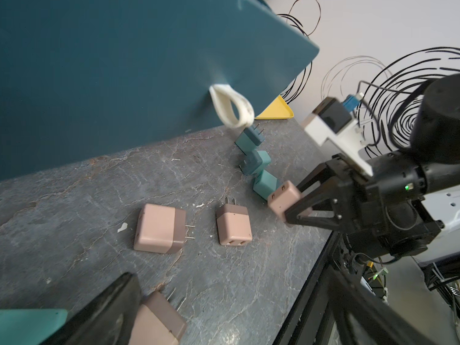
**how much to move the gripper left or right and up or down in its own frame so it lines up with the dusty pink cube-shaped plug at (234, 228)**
Right 0.001 m / down 0.098 m.

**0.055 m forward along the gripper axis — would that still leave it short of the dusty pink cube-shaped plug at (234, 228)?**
Yes.

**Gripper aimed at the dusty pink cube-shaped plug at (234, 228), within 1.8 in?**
No.

